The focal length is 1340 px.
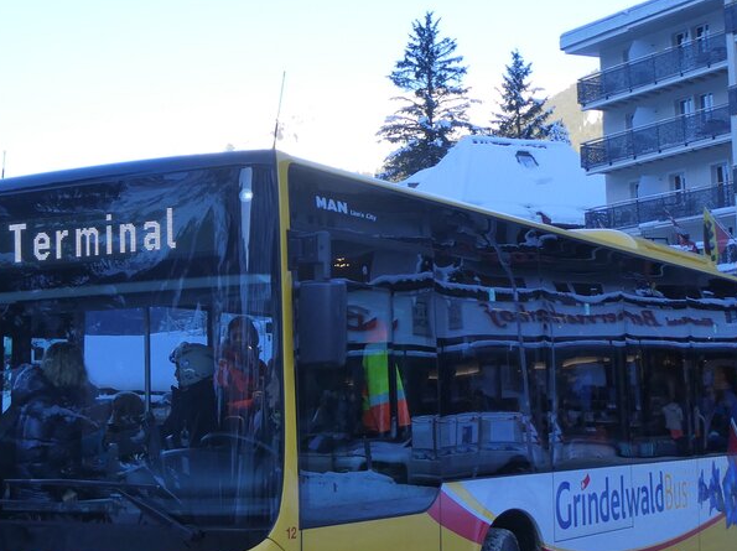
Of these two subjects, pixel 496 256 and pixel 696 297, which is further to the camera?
pixel 696 297

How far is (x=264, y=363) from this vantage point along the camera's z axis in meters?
6.43

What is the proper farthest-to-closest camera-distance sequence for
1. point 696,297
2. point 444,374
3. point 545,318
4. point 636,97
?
point 636,97, point 696,297, point 545,318, point 444,374

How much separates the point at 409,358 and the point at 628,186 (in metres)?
52.2

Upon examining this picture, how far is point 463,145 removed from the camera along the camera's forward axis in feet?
157

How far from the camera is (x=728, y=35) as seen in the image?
50361 millimetres

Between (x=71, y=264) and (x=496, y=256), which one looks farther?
(x=496, y=256)

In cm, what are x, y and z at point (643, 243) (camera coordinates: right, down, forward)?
(240, -28, 1197)

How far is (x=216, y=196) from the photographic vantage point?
6.66 metres

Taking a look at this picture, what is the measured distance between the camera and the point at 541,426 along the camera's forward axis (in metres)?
9.14

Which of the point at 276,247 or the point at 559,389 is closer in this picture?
the point at 276,247

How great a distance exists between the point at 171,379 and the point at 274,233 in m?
0.88

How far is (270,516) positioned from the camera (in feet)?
20.8

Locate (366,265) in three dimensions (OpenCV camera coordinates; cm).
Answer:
(-2, -5, 733)

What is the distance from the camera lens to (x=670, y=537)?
36.9 ft

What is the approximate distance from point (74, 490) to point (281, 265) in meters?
1.54

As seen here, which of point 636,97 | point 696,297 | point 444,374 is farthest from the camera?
point 636,97

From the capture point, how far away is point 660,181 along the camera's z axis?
56.7 m

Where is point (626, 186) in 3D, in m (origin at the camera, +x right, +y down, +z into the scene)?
(11.01, -3.82, 58.54)

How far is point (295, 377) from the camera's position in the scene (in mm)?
6490

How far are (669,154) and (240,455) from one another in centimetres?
5060

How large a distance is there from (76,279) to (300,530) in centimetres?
174

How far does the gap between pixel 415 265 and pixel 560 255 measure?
2.23 m
